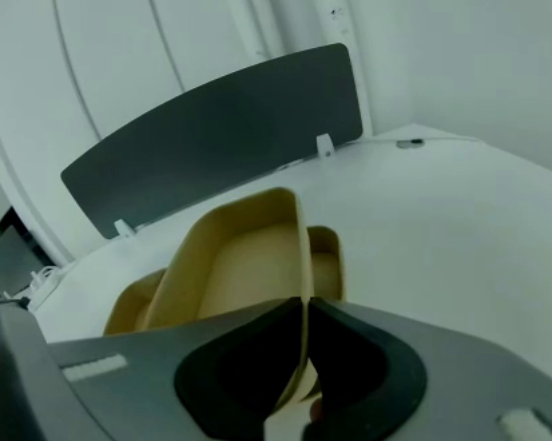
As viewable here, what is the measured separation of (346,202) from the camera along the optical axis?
0.312m

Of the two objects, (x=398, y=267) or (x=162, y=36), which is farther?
(x=162, y=36)

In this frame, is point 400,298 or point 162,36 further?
point 162,36

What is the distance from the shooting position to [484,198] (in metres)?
0.196

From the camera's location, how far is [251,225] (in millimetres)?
206

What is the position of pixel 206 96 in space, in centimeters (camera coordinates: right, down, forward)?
(-15.4, -25.5, 37.5)

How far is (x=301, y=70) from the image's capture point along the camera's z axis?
360 millimetres

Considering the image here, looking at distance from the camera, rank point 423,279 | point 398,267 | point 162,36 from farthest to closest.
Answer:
point 162,36 > point 398,267 > point 423,279

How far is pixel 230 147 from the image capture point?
1.467ft

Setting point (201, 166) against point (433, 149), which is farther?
point (201, 166)

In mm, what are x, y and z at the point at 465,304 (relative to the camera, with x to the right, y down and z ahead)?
(171, 84, 133)

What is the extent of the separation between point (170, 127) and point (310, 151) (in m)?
0.333

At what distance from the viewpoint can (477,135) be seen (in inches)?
11.74

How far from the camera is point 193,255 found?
0.583 ft

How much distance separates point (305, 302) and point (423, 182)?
300 millimetres

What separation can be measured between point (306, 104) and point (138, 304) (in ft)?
1.610

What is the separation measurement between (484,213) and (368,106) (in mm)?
394

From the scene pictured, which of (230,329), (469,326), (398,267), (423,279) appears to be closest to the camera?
(230,329)

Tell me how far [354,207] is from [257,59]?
1.254 ft

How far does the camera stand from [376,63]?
42.0cm

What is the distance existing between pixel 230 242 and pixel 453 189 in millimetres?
327

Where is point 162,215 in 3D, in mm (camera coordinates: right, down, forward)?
(-313, -8, 530)

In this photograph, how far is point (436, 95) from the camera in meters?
0.353
